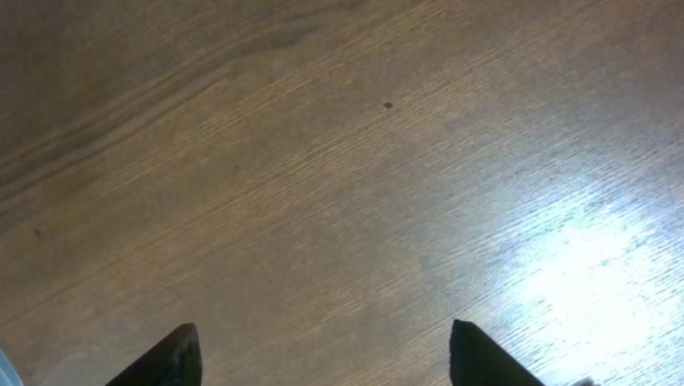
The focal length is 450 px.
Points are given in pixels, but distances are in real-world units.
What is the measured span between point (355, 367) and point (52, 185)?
0.247 metres

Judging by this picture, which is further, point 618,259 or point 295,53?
point 618,259

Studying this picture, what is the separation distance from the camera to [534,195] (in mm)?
316

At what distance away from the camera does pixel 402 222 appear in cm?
31.2

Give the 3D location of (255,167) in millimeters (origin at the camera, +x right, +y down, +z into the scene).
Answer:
(-60, -18, 304)

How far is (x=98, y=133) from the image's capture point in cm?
29.6

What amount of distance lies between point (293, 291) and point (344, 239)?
5.1cm

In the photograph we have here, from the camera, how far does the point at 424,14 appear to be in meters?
0.302

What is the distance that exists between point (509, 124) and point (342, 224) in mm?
133

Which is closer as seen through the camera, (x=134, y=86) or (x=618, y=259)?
(x=134, y=86)

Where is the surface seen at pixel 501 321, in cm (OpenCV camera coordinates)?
(11.1, 9.0, 32.2)

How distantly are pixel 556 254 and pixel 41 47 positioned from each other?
0.383 m

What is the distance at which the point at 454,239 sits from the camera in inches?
12.41

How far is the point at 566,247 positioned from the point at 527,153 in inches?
2.80

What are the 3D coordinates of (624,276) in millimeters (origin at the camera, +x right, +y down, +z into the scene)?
(197, 58, 323)

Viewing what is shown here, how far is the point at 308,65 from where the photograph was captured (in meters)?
0.301

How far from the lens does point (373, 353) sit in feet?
1.045

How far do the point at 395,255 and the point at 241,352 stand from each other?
0.421 feet

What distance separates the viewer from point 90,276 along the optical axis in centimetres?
30.4

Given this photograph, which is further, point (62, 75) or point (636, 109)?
point (636, 109)

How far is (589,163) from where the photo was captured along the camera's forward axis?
31.6 cm
